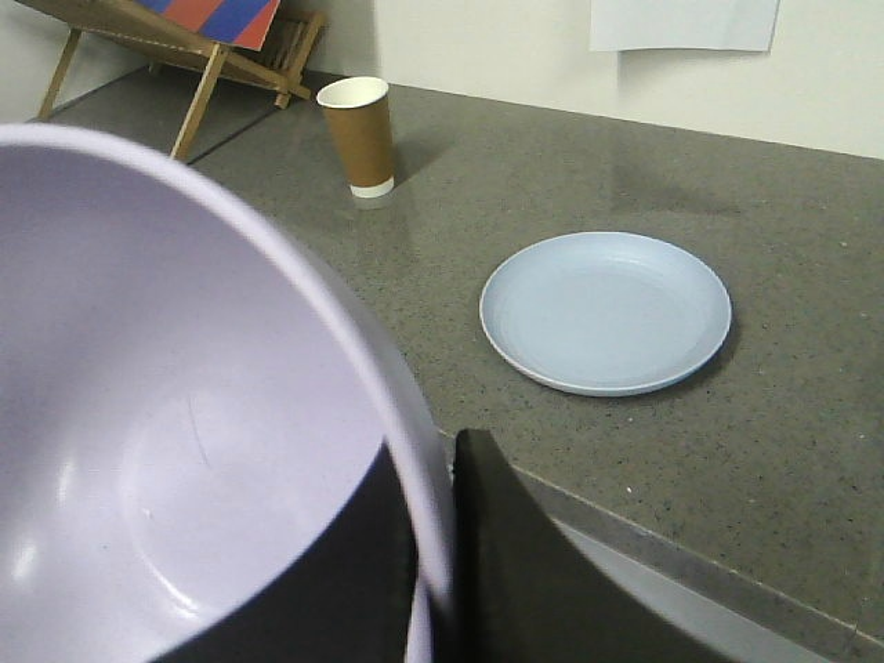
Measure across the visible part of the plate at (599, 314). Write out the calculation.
Physical size ≈ 22.0 cm
Edges: (481, 314), (731, 314)
Size in pixels = 731 − 481 = 250 px
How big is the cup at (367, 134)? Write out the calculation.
Physical size ≈ 14.8 cm
Edges: (347, 79), (389, 190)
Size in pixels = √((389 − 347)² + (190 − 79)²) = 119 px
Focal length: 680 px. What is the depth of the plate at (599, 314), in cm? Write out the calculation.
Distance = focal length × physical size / size in pixels = 680 × 22.0 / 250 = 59.8 cm
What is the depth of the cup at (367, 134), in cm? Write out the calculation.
Distance = focal length × physical size / size in pixels = 680 × 14.8 / 119 = 84.6 cm
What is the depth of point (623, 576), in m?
0.545
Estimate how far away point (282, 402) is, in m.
0.148
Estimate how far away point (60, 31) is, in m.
1.269
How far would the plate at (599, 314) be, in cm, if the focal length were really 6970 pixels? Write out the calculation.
Distance = focal length × physical size / size in pixels = 6970 × 22.0 / 250 = 613.4 cm
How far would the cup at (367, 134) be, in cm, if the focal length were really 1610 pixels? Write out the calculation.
Distance = focal length × physical size / size in pixels = 1610 × 14.8 / 119 = 200.2 cm
